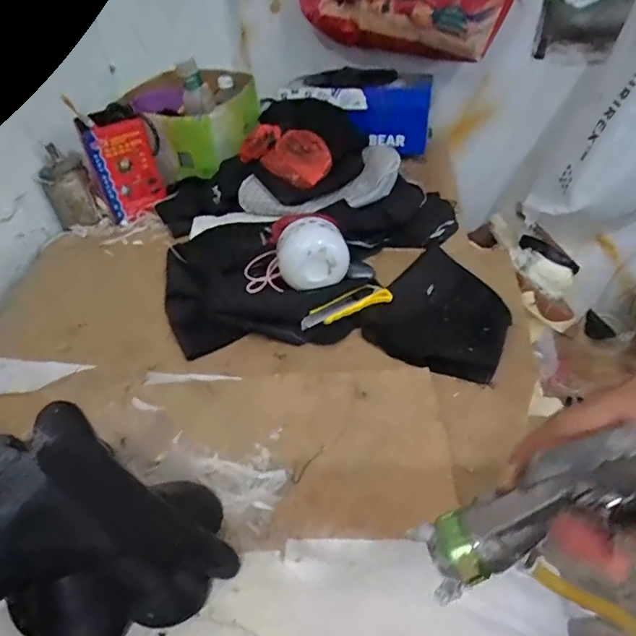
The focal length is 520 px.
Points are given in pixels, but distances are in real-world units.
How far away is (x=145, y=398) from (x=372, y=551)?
1.223ft

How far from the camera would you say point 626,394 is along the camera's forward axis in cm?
23.3

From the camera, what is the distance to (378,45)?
1123mm

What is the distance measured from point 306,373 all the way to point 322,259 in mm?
170

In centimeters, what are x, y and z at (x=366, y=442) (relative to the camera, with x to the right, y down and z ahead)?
(6.1, 15.5, 64.8)

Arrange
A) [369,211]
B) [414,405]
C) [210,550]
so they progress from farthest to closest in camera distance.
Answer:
1. [369,211]
2. [414,405]
3. [210,550]

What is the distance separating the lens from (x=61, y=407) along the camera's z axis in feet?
1.72

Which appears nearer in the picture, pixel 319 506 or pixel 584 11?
pixel 319 506

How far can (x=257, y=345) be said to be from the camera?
78.0 centimetres

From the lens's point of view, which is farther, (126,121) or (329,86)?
(329,86)

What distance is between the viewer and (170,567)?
20.75 inches

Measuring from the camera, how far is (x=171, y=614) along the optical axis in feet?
1.71

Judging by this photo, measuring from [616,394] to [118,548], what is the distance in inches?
18.52

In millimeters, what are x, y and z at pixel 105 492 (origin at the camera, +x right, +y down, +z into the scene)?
(-207, 170, 508)

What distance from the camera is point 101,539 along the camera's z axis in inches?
19.71

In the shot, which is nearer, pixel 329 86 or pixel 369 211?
pixel 369 211

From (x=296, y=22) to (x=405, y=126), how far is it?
0.35 m

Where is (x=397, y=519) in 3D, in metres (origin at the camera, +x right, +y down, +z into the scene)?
(0.090, 0.230, 0.595)

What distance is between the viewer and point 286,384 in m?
0.72

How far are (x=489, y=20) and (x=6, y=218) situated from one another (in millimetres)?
960

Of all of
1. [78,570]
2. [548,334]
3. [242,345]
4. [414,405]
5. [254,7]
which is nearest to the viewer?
[78,570]

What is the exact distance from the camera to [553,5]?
110.3 cm

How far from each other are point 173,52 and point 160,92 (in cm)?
14.9
